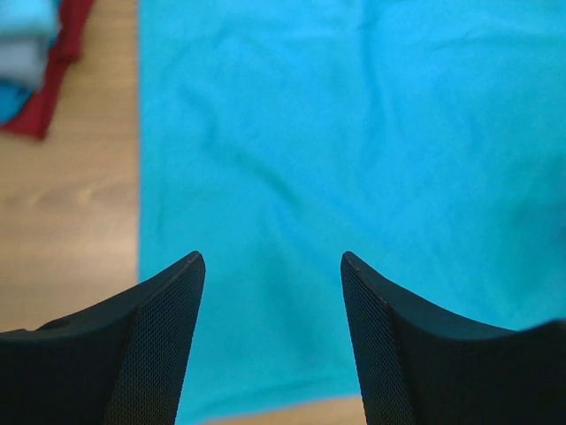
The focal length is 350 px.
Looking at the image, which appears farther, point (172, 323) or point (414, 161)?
point (414, 161)

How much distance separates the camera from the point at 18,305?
23.9cm

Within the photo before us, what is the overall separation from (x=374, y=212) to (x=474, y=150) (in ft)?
0.396

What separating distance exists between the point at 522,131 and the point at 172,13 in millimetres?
341

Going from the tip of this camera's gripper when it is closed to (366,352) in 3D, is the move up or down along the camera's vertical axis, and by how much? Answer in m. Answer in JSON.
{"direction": "down", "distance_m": 0.023}

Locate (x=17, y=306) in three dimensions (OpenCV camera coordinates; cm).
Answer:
(-18.7, 6.3, 23.9)

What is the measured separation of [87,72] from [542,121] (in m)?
0.420

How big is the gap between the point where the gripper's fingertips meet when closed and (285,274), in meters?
0.131

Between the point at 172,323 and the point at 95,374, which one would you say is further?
the point at 172,323

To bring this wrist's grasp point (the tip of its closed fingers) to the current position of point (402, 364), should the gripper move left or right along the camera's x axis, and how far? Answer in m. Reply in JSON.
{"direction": "right", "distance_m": 0.031}

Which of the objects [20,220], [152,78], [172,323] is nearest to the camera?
[172,323]

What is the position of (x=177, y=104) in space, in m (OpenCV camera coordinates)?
(-0.086, -0.090, 0.275)

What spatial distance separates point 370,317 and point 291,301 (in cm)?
18.1

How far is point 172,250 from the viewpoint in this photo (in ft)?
0.864

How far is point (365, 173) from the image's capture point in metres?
0.300

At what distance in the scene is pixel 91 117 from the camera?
0.861 feet

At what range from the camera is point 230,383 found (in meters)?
0.259

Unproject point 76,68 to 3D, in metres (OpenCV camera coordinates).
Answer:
(-0.161, -0.114, 0.264)

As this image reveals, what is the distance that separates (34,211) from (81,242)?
1.55 inches

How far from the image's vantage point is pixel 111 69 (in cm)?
26.9

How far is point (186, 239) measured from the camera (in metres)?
0.266

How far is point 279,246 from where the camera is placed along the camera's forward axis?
0.278 m

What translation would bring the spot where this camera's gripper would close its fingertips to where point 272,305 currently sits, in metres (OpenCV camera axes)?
(-0.003, 0.051, 0.123)

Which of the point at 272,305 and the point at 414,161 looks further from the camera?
the point at 414,161

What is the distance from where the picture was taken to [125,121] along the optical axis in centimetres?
26.7

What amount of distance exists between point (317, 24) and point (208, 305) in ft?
0.848

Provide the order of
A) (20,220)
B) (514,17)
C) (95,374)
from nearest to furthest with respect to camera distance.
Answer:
(95,374) < (20,220) < (514,17)
